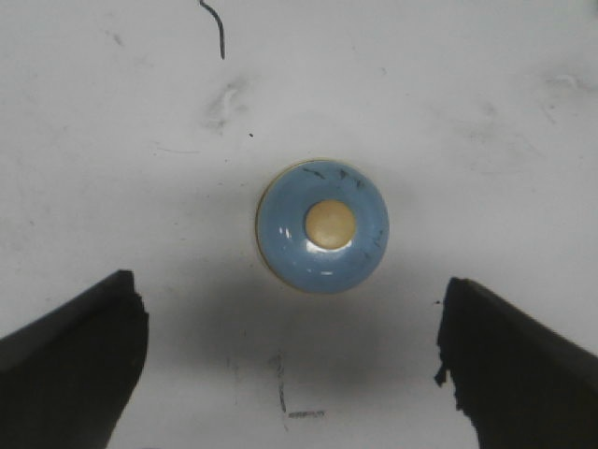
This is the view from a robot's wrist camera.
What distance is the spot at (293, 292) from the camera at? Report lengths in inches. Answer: I'd say 8.7 inches.
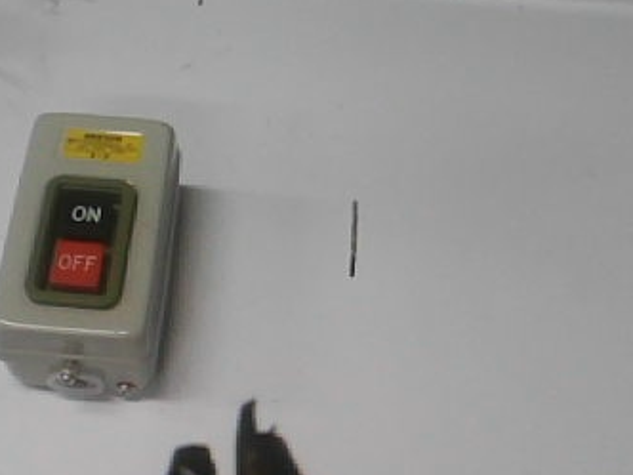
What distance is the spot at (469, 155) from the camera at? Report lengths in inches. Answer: I'd say 16.8 inches.
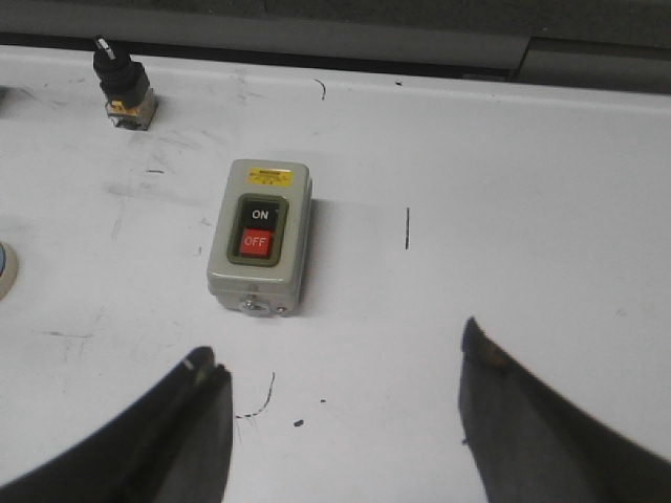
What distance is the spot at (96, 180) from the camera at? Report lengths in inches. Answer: I'd say 16.3 inches.
